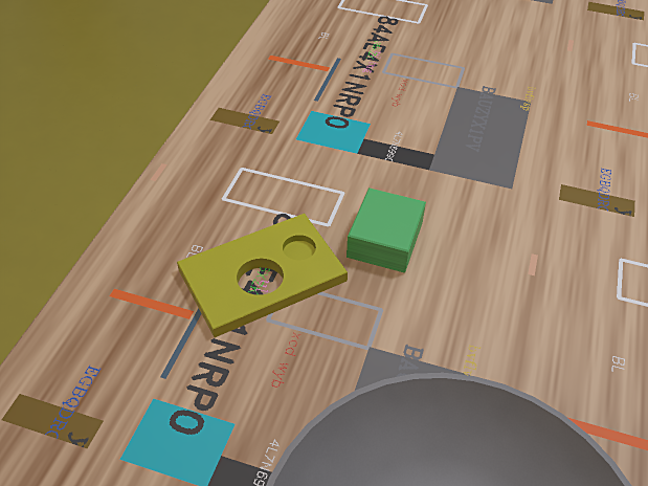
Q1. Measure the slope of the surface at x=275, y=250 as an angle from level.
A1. Around 0°.

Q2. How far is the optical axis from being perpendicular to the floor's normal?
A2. Around 48°.

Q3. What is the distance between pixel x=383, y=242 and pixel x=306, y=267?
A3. Around 49 millimetres.

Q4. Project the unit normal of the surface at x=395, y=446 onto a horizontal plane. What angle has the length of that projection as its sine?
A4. Around 37°.

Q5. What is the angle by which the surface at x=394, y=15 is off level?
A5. Around 0°.

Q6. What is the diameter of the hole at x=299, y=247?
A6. Around 21 millimetres.

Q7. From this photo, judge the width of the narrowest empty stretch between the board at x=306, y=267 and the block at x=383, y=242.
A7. Around 9 millimetres.

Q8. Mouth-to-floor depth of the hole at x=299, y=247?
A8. Around 5 millimetres.

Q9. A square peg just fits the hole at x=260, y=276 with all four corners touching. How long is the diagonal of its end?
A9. Around 28 millimetres.

